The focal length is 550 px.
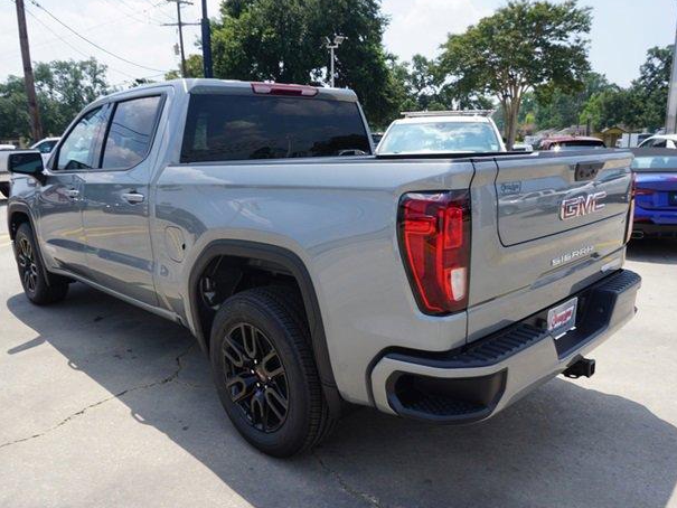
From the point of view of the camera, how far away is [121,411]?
3296 millimetres

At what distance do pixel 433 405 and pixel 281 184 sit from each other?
1.15 meters

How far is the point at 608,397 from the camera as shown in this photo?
3.36m

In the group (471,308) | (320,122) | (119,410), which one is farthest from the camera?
(320,122)

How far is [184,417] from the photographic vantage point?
320cm

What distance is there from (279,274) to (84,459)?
1.37 meters

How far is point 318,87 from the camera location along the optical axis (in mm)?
4102

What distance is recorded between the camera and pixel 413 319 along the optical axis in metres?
2.01

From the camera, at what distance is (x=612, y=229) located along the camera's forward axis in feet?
9.63

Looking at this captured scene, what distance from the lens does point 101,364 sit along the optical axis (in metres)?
4.01

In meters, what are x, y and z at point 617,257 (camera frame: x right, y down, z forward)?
(1.58, 0.02, 3.10)

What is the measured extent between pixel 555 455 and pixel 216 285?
202cm

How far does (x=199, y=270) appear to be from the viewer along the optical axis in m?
2.92

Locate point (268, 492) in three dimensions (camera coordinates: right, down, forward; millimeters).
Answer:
(-322, 1091, 2486)

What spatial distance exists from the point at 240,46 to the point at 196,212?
104 feet

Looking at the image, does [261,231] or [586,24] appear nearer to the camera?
[261,231]

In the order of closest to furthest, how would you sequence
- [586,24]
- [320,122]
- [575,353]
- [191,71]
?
[575,353] → [320,122] → [586,24] → [191,71]

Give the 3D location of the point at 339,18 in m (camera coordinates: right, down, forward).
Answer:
(0.07, -14.38, 33.43)

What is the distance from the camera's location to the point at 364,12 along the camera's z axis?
34.3 meters

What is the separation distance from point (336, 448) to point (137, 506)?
0.99 metres

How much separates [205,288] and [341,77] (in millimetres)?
34082

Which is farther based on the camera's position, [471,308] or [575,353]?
[575,353]

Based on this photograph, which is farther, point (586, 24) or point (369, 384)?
point (586, 24)
